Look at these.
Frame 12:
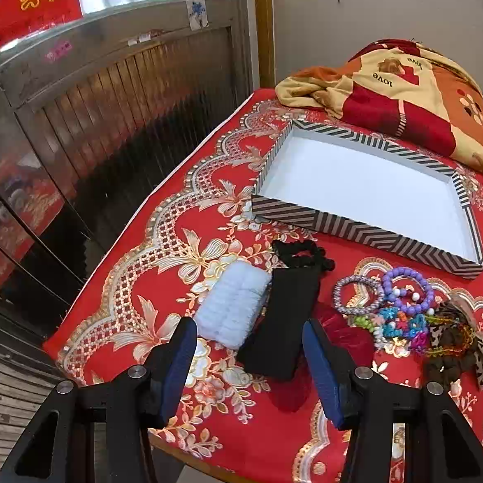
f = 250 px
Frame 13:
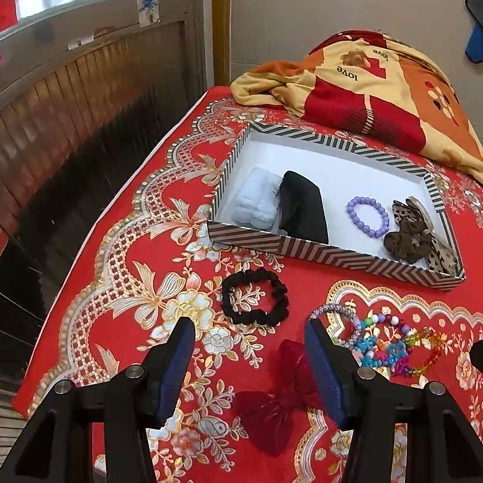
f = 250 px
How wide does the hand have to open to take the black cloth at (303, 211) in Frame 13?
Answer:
0.050 m
